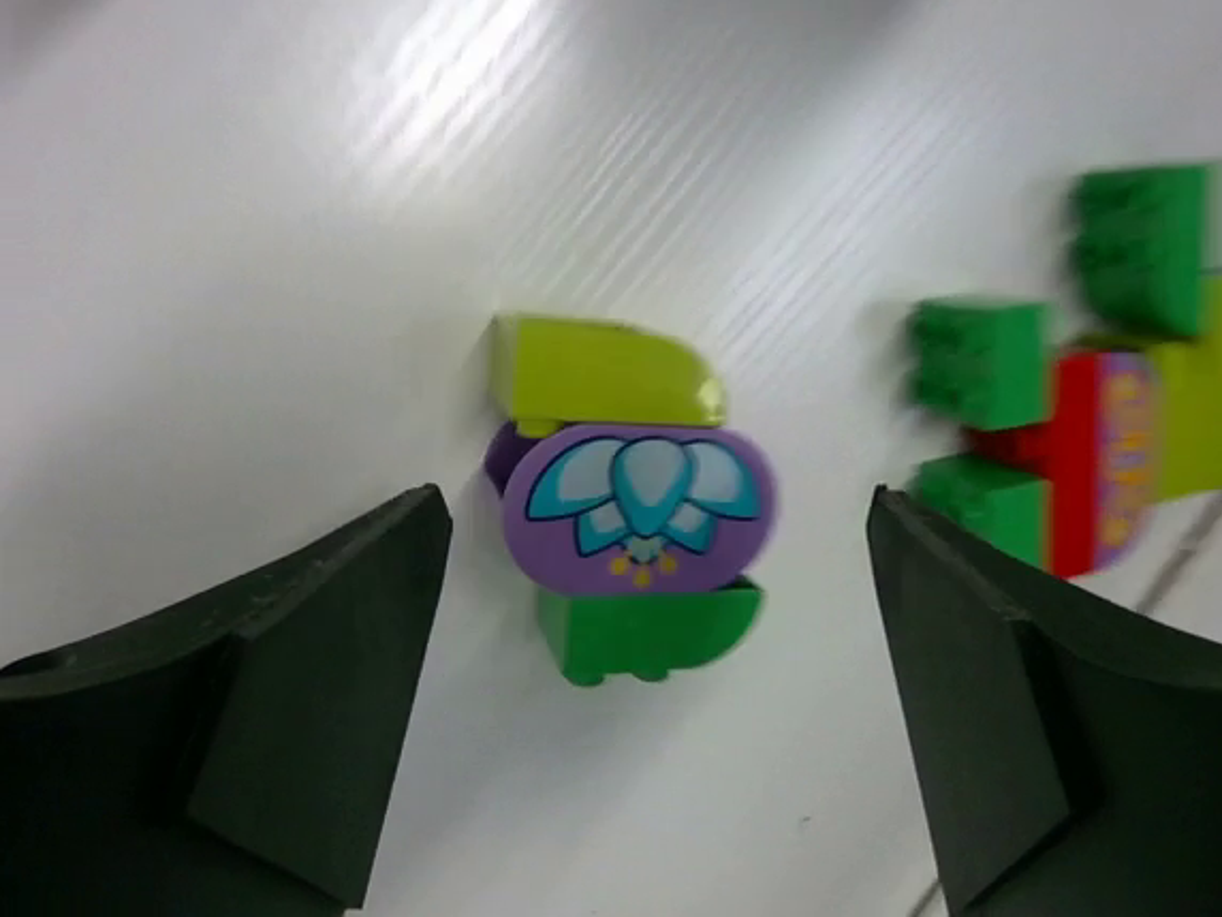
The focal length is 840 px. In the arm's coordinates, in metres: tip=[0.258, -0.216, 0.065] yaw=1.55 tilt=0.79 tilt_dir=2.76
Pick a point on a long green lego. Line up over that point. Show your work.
Long green lego: at (1146, 221)
Spot straight below the gripper: (612, 474)
Offset right in the image ≈ 0.152 m
Offset up in the image ≈ 0.055 m
Image right, in the arm's axes = (cos(yaw), sin(yaw)) = (cos(1.55), sin(1.55)) = (0.021, 1.000)
Image up, in the arm's axes = (-sin(yaw), cos(yaw)) = (-1.000, 0.021)
Move = offset right × image right + offset up × image up = 0.152 × (0.021, 1.000) + 0.055 × (-1.000, 0.021) = (-0.052, 0.153) m
Goal = tip + move = (0.258, -0.216) + (-0.052, 0.153) = (0.206, -0.063) m
Distance to move = √((-0.052)² + 0.153²) = 0.162 m
Lined up before moving (within 0.02 m)? 0.162 ≥ 0.02, so no
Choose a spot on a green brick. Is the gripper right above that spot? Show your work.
Green brick: at (979, 349)
Spot straight below the gripper: (612, 474)
Offset right in the image ≈ 0.098 m
Offset up in the image ≈ 0.022 m
Image right, in the arm's axes = (cos(yaw), sin(yaw)) = (cos(1.55), sin(1.55)) = (0.021, 1.000)
Image up, in the arm's axes = (-sin(yaw), cos(yaw)) = (-1.000, 0.021)
Move = offset right × image right + offset up × image up = 0.098 × (0.021, 1.000) + 0.022 × (-1.000, 0.021) = (-0.020, 0.098) m
Goal = tip + move = (0.258, -0.216) + (-0.020, 0.098) = (0.238, -0.118) m
Distance to move = √((-0.020)² + 0.098²) = 0.100 m
Lined up (within 0.02 m)? 0.100 ≥ 0.02, so no
